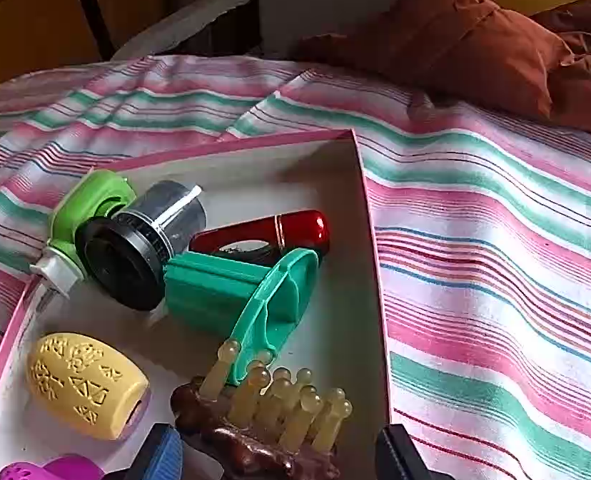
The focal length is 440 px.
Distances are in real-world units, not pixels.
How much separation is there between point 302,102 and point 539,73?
203mm

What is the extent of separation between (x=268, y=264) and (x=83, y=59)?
1.168 meters

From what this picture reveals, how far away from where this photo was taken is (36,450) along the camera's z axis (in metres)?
0.173

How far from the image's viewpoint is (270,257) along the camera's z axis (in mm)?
211

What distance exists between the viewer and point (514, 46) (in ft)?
0.979

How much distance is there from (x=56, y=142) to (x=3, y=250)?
0.472 ft

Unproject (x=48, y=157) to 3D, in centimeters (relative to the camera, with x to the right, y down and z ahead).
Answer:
(-24.4, -9.1, 38.5)

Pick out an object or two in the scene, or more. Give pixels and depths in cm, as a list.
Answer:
- green plug (88, 210): 22.4 cm
- teal holder (244, 295): 17.6 cm
- black-and-grey cylinder (138, 244): 19.9 cm
- red tube (273, 235): 21.7 cm

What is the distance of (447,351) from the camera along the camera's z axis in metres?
0.185

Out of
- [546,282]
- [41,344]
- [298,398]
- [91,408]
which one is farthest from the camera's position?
[546,282]

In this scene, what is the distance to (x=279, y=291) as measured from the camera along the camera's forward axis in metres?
0.190

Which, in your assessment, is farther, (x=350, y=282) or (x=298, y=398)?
(x=350, y=282)

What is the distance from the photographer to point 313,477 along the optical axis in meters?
0.120

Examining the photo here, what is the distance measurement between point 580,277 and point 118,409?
249 mm

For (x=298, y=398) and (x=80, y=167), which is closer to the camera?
(x=298, y=398)

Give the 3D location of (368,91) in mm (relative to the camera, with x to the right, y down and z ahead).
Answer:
(65, -133, 372)

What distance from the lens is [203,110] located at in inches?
14.91

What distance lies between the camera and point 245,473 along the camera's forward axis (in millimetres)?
112
